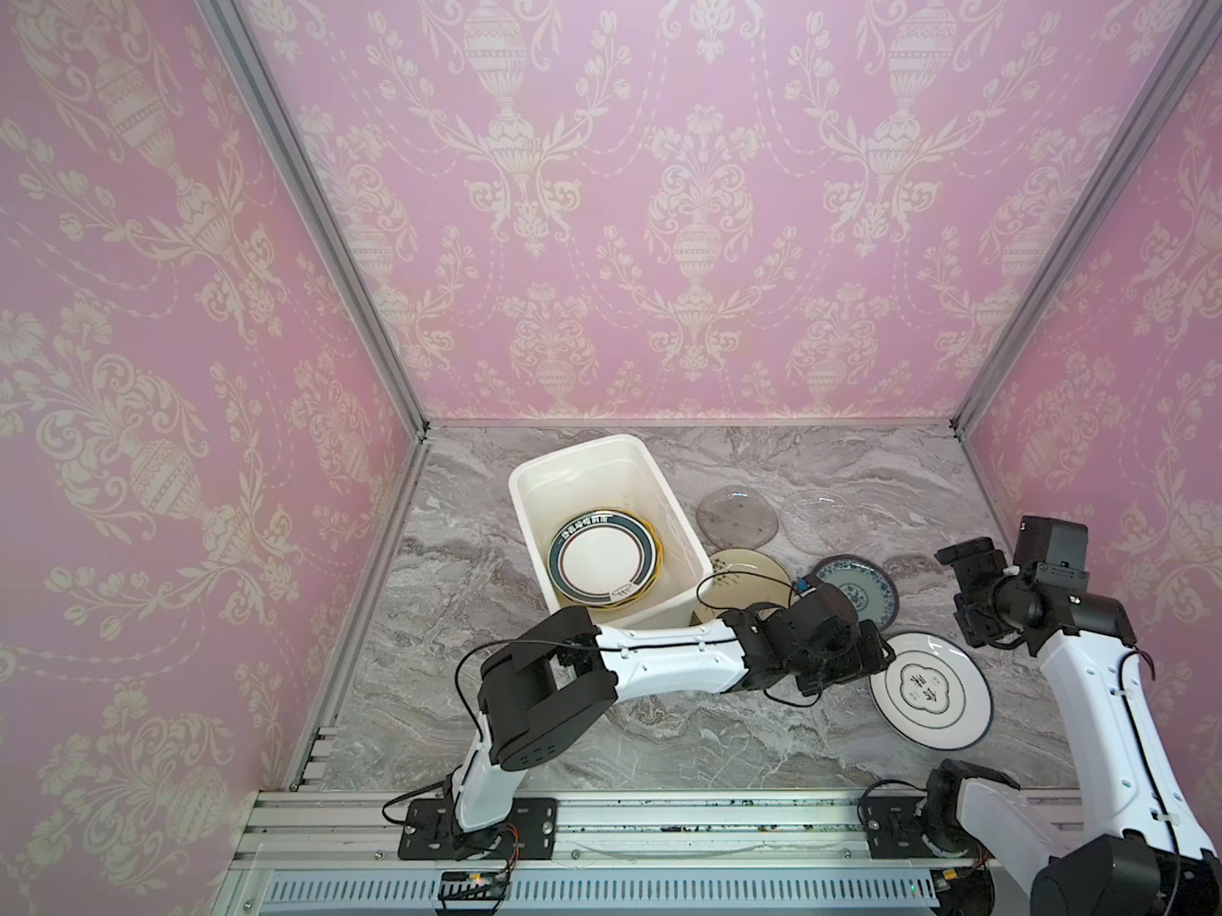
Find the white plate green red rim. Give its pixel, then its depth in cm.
(601, 557), 98.3 cm
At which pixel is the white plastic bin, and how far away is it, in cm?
(612, 540), 99.8 cm
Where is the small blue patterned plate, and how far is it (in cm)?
(876, 594), 97.4 cm
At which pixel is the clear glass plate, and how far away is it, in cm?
(732, 516), 108.2 cm
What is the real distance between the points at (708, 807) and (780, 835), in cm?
10.0
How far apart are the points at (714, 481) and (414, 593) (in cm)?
58.9
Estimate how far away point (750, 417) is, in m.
1.276
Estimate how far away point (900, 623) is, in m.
0.944
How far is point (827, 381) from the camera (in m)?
1.194
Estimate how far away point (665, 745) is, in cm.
82.7
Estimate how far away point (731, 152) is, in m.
0.845
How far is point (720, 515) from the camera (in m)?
1.083
